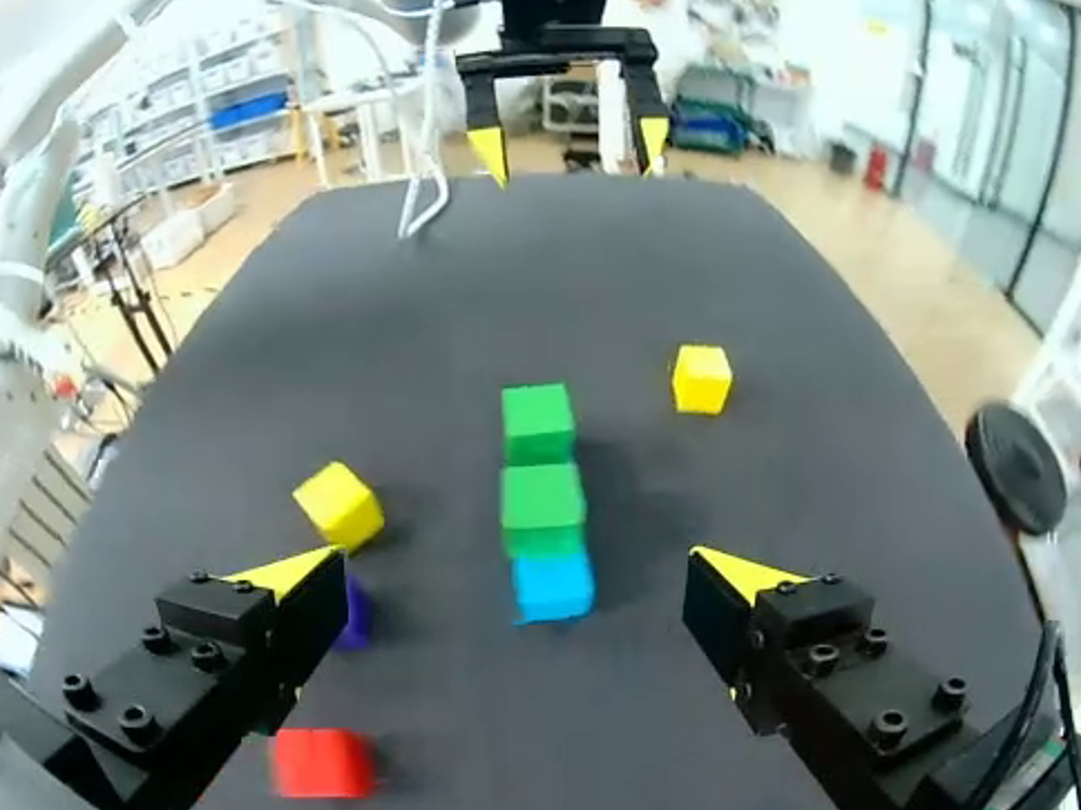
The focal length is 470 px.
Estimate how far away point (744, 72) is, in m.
3.211
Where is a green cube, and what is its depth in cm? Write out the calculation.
Location: (541, 429)
Edge pixels: (506, 427), (572, 423)
Apparent size = √((572 - 506)² + (427 - 423)²) = 66 px
True size ≈ 3.0 cm
Depth = focal length · true size / apparent size = 470 · 3.0 / 66 = 21.4 cm
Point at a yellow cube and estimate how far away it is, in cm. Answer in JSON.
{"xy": [336, 500], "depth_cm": 21.4}
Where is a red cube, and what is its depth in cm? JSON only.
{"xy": [322, 764], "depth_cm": 12.4}
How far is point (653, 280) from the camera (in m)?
0.411
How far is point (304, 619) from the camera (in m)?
0.077
